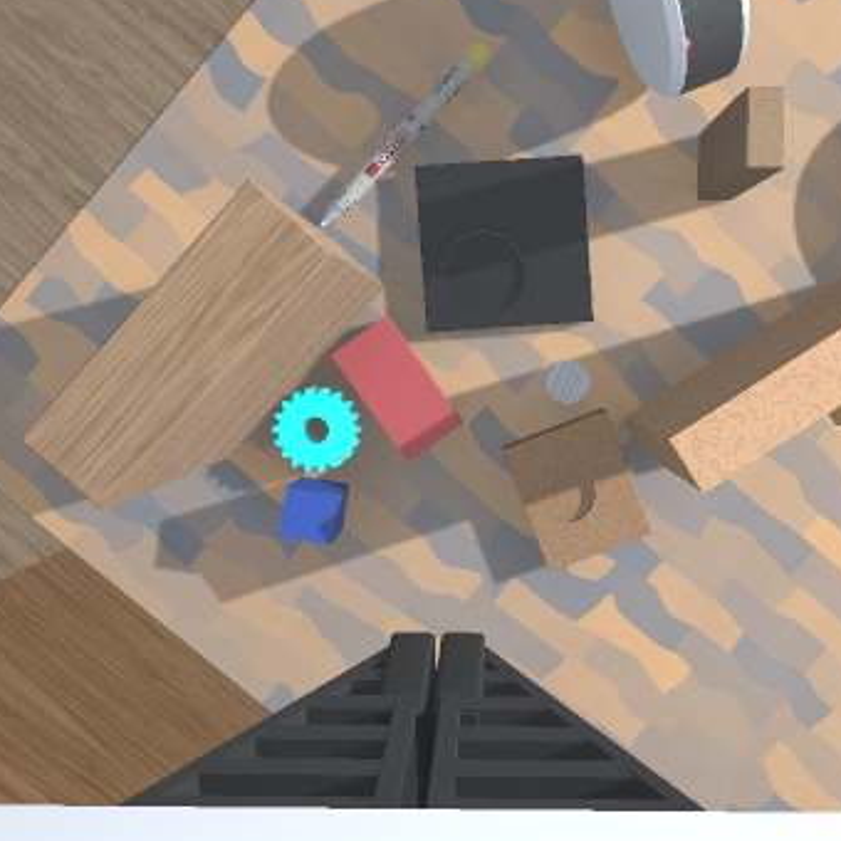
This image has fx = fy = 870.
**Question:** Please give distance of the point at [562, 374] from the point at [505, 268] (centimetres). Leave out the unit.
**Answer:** 5.9

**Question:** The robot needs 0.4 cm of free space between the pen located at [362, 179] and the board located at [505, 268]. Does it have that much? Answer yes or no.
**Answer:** Yes

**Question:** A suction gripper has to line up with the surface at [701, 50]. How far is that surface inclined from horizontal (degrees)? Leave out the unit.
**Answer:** 55

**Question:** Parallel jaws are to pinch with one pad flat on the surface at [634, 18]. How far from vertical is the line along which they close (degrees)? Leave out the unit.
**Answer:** 90

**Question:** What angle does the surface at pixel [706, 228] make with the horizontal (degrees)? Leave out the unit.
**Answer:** 0

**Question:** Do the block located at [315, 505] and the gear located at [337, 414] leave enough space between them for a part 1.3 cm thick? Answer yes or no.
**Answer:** No

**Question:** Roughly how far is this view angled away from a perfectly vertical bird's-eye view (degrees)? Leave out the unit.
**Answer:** 6

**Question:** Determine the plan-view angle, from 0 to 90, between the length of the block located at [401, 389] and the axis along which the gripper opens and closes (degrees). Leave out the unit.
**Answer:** 54

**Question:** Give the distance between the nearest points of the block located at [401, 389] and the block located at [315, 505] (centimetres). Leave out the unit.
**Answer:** 3.2

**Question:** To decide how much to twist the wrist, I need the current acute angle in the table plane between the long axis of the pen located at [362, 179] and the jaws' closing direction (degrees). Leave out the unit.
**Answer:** 47

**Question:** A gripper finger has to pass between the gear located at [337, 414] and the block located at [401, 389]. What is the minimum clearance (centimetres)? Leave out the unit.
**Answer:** 0.6

